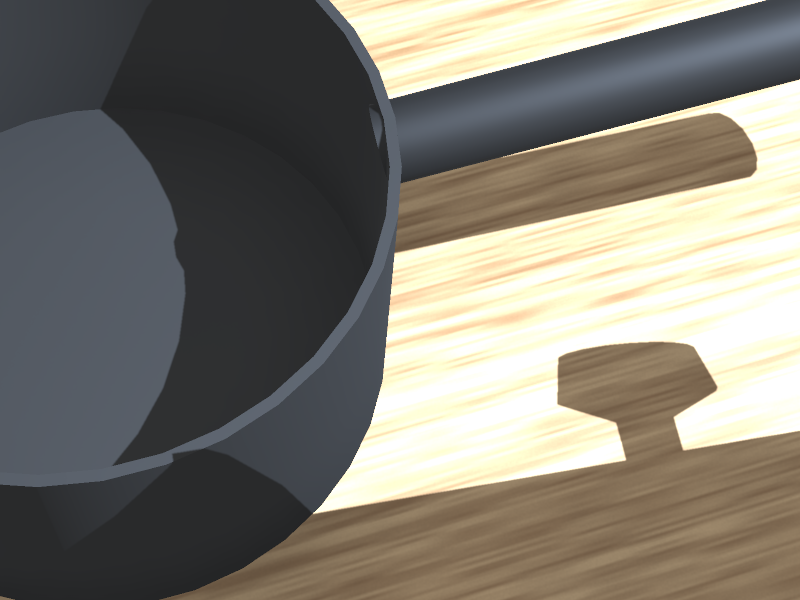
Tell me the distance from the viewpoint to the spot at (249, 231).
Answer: approximately 555 mm
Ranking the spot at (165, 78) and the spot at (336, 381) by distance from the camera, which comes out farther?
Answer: the spot at (165, 78)
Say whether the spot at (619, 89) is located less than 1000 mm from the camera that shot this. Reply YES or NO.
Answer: YES
